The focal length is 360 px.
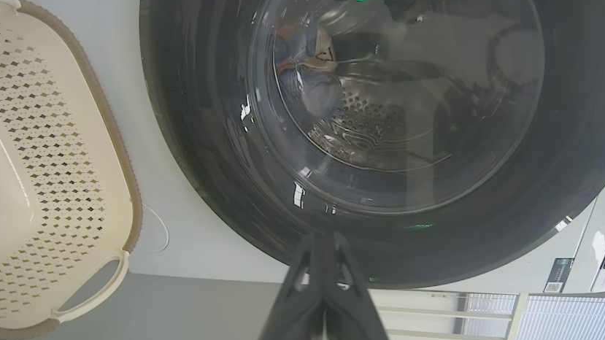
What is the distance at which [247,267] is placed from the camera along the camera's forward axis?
55.0 centimetres

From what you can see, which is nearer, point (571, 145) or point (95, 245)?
point (571, 145)

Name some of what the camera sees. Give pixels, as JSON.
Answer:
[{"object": "clothes", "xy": [304, 61]}]

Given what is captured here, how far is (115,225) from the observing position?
473 mm

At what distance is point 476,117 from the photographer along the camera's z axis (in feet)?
1.20

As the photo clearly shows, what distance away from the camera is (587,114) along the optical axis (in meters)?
0.30

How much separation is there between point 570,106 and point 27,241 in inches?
24.85

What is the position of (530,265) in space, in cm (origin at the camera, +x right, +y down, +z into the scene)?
(29.3, 12.4, 43.0)

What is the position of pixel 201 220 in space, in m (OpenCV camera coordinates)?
(-0.142, 0.073, 0.521)

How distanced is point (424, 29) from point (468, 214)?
0.21 m

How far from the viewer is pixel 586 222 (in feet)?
1.26

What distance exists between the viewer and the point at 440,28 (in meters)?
0.36

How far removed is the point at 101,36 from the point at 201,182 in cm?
19.7

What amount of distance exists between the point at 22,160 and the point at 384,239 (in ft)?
1.52

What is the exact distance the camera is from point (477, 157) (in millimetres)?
371

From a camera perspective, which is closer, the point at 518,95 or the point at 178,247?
the point at 518,95

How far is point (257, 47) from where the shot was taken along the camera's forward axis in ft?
1.24
